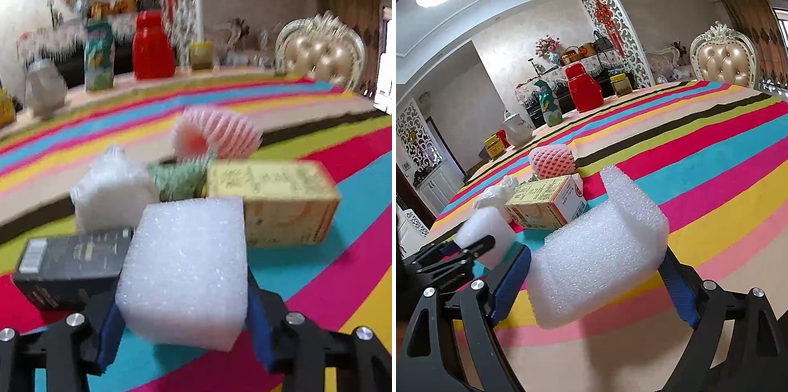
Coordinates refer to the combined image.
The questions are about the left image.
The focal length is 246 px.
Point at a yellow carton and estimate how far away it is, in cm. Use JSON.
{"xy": [278, 201], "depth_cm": 15.8}
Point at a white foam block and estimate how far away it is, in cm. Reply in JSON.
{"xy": [187, 269], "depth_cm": 10.0}
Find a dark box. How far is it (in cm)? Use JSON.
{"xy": [68, 265], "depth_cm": 13.6}
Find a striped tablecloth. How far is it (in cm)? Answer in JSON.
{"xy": [366, 197], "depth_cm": 23.0}
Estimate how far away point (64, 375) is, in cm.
5.0
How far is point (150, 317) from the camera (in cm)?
9.0
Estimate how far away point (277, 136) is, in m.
0.35
